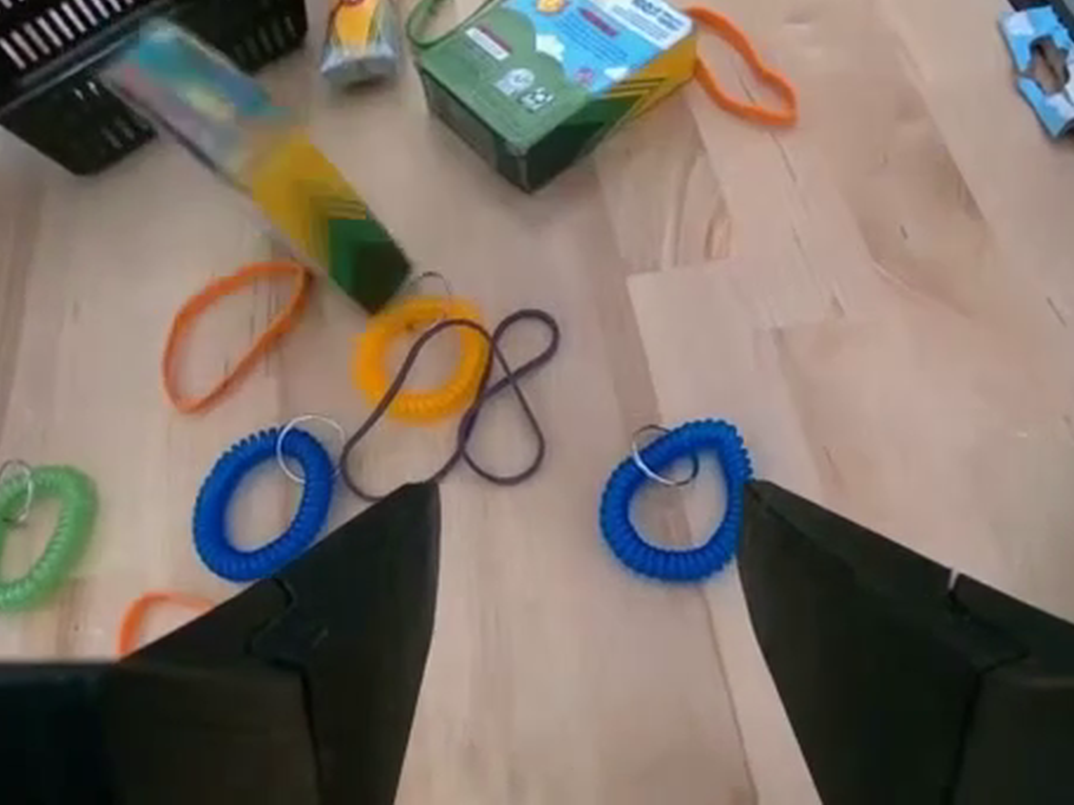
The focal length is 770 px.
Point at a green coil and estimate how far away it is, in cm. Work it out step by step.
Pixel: (62, 485)
Opposite edges: (11, 610), (47, 466)
Span in pixels = sqrt((47 - 11)^2 + (610 - 466)^2) = 148 px
True span: about 5.2 cm
Depth = focal length * true span / span in pixels = 770 * 5.2 / 148 = 27.1 cm
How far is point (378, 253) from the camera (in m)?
0.276
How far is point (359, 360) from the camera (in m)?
0.289
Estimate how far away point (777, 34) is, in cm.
34.0
